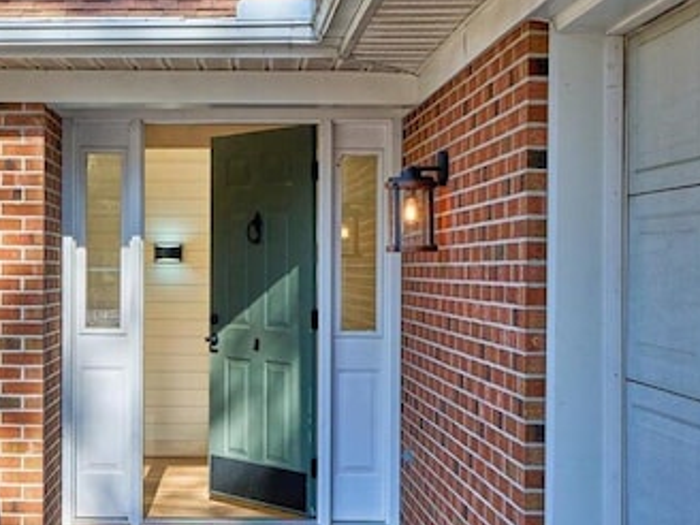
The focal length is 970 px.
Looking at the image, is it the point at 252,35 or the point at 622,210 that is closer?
the point at 622,210

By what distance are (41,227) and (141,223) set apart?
676mm

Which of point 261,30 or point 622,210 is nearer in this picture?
point 622,210

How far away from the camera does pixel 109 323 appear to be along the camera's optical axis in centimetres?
519

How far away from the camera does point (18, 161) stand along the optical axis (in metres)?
4.56

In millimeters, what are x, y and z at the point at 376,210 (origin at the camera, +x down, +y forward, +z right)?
(-281, 5244, 142)

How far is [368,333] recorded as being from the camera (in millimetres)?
5236

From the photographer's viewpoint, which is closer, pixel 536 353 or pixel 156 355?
pixel 536 353

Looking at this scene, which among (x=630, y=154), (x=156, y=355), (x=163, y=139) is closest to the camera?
(x=630, y=154)

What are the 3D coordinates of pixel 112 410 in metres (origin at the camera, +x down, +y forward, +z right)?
(0.79, 5.16, -1.27)

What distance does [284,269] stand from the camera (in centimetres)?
540

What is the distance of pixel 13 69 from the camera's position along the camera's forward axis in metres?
4.49

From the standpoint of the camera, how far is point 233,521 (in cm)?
518

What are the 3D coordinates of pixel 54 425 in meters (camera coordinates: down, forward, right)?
(0.83, 4.89, -1.50)

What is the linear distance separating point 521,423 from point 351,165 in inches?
96.2

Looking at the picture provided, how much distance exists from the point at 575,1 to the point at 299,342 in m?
2.87

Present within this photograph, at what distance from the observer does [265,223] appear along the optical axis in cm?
553

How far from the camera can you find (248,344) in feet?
18.5

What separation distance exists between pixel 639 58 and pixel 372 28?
1131mm

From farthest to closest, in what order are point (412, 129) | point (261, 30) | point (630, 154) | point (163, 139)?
point (163, 139), point (412, 129), point (261, 30), point (630, 154)

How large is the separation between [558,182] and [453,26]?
3.32 ft

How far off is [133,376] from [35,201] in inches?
44.0

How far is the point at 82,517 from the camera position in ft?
16.8
